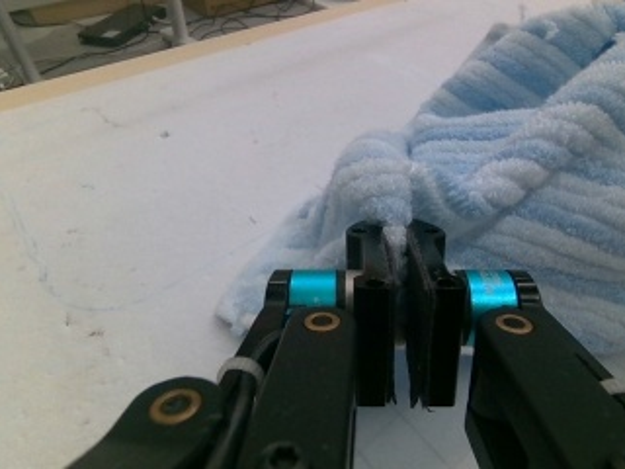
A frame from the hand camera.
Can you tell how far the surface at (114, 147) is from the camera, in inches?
10.5 in.
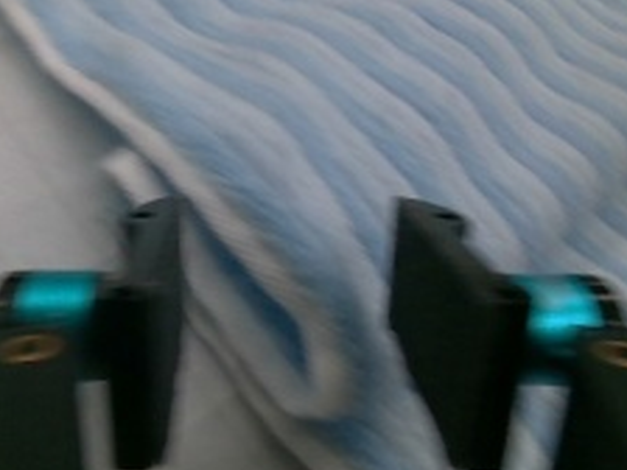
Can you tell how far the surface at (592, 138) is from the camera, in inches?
7.4 in.
